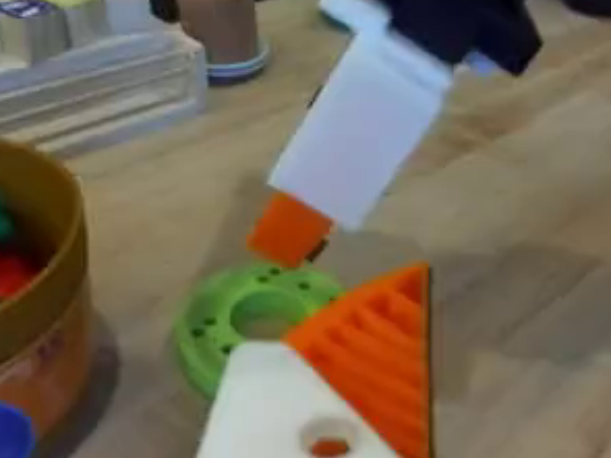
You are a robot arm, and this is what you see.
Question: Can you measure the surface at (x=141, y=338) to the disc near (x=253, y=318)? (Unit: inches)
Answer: 2.2 inches

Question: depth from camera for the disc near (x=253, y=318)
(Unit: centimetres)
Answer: 39.9 centimetres

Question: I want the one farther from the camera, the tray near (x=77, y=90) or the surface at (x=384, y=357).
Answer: The tray near (x=77, y=90)

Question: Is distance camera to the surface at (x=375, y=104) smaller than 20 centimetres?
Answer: No

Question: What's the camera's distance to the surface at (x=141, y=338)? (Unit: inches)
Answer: 15.5 inches

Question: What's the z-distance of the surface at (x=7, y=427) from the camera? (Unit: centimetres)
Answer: 29.9 centimetres

